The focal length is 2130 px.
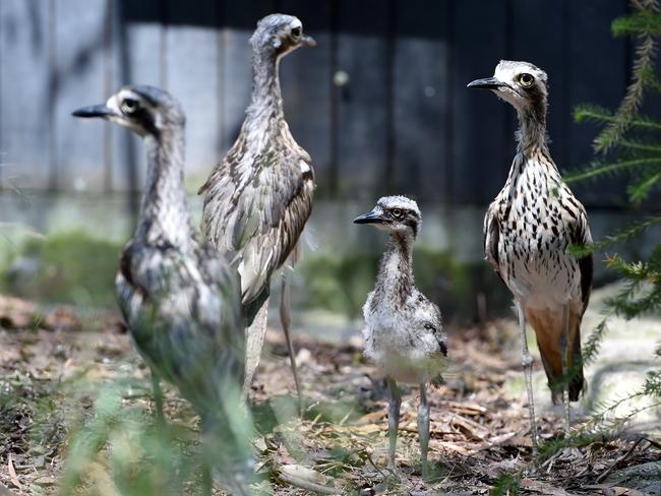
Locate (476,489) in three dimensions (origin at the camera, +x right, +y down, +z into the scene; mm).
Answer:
(560, 927, 8180)

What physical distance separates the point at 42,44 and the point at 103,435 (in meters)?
7.24

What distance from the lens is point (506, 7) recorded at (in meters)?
14.7

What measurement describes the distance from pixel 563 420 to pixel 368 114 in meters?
4.55

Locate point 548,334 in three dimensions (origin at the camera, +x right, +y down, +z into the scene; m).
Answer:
(1.08, 0.43, 10.52)

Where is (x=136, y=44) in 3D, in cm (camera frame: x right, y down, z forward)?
(-130, -137, 1427)

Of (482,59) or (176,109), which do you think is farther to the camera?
(482,59)

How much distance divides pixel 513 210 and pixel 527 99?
51 centimetres

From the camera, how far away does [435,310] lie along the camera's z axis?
9102 mm

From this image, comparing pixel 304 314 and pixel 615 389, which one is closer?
pixel 615 389

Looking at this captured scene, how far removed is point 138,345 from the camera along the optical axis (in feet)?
21.7

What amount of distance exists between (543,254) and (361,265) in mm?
5242

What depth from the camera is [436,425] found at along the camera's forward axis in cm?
1018

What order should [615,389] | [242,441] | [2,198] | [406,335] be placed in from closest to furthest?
[242,441]
[406,335]
[615,389]
[2,198]

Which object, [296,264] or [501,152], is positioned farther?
[501,152]

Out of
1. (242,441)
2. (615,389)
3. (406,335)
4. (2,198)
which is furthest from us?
(2,198)

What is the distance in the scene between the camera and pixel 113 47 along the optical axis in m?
14.3

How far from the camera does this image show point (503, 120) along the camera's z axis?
14773 millimetres

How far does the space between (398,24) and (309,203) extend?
14.8ft

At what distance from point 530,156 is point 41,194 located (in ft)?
17.6

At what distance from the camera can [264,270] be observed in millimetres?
9555

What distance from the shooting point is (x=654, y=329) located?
13047 millimetres

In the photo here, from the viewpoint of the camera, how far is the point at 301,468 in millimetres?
8539
